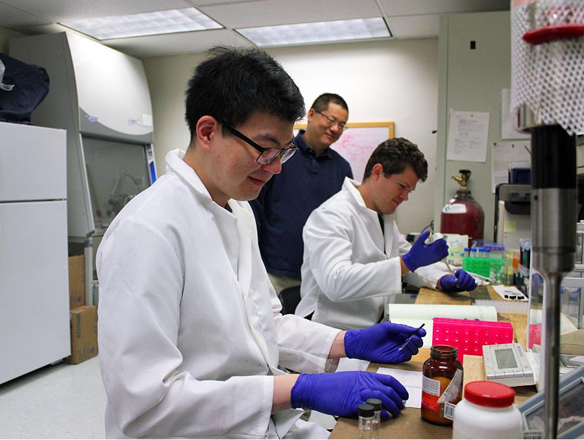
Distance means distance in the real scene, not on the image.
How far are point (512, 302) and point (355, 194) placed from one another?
2.54 feet

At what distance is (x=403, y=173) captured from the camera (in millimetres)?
2152

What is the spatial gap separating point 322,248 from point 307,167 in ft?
3.08

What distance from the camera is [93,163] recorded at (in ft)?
12.4

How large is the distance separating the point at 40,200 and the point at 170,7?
1513 millimetres

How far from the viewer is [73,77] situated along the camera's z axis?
3543 mm

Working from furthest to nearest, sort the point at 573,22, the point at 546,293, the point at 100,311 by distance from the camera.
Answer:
the point at 100,311 > the point at 546,293 > the point at 573,22

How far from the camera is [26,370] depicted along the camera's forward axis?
2947 mm

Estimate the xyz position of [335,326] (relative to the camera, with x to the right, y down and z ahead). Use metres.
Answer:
(0.18, 0.45, 2.08)

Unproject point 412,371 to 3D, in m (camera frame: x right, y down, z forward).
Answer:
(0.30, 0.38, 1.24)

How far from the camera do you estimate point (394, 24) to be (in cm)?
367

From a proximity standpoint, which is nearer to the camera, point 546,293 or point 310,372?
point 546,293

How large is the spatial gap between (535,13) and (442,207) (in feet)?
8.94

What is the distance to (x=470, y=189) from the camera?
313 centimetres

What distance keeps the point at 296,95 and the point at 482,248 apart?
186 cm

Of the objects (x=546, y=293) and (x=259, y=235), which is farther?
(x=259, y=235)

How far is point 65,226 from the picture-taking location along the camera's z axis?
10.6 ft

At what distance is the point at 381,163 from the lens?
86.6 inches

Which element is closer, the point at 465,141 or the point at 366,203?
the point at 366,203

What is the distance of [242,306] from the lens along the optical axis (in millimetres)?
1116

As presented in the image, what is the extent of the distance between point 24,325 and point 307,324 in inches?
88.9

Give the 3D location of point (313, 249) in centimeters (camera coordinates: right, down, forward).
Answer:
(9, 12, 202)

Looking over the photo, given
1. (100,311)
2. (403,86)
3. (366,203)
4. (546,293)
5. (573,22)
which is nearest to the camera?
(573,22)
